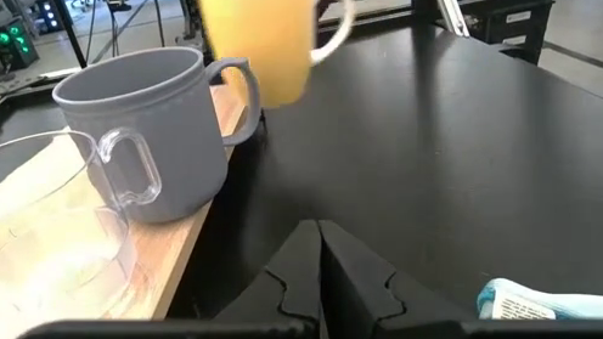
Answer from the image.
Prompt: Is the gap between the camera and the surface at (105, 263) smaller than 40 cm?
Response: Yes.

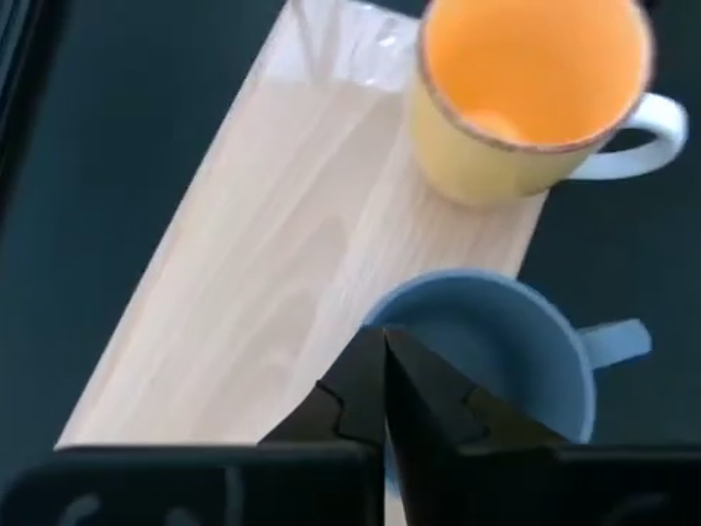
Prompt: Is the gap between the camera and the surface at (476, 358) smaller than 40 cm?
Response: Yes.

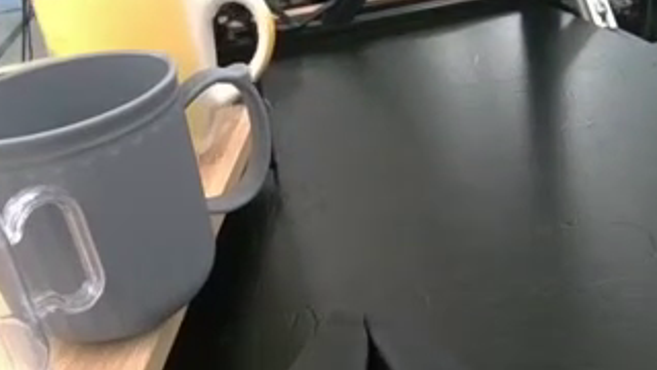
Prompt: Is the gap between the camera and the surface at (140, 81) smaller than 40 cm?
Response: Yes.

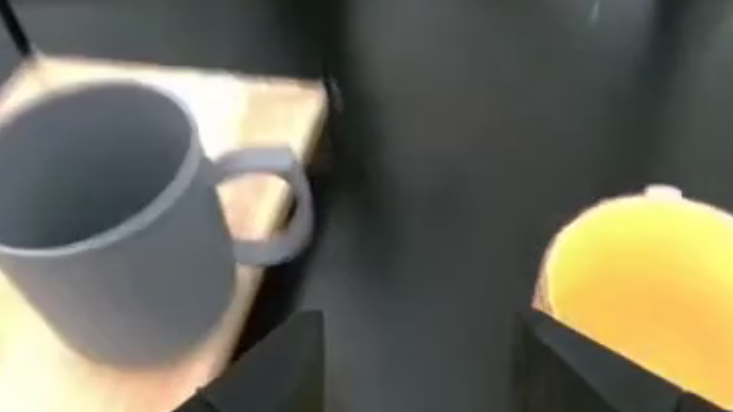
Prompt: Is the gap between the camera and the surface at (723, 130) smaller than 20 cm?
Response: No.

